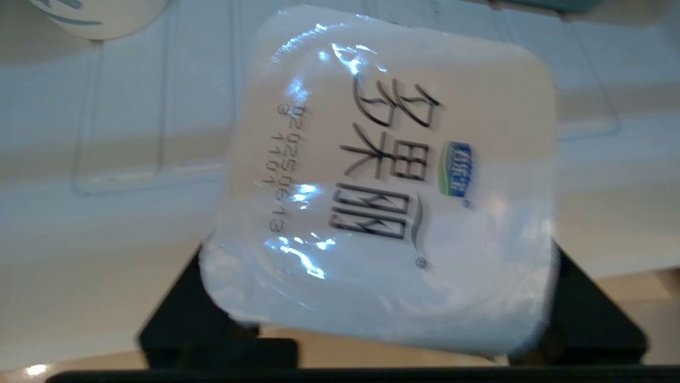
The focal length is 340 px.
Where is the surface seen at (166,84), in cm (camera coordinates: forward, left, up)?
(13.2, 6.7, 4.2)

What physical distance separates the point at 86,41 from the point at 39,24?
0.021 m

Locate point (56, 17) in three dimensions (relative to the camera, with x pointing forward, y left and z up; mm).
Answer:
(131, 109, 67)

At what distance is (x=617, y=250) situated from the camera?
0.122m

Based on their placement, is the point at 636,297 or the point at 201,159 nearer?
the point at 201,159

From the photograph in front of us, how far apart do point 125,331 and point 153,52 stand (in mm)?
104

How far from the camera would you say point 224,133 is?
0.417ft

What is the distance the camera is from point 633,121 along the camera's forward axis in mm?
135

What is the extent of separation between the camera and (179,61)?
5.33 inches

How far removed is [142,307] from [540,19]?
18.9cm

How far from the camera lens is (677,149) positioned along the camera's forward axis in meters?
0.132

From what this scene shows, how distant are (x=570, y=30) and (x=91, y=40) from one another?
201 millimetres

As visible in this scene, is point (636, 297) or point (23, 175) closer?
point (23, 175)

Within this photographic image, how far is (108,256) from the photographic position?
0.367ft

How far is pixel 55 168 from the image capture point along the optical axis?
121 mm

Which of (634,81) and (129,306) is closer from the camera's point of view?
(129,306)

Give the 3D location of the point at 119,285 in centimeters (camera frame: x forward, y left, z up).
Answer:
(10.8, 7.0, -3.0)

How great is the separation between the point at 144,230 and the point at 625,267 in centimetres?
16.5

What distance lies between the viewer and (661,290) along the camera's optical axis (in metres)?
0.164

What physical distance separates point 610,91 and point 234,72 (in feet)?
0.501

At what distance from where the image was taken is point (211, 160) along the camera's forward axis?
4.88 inches
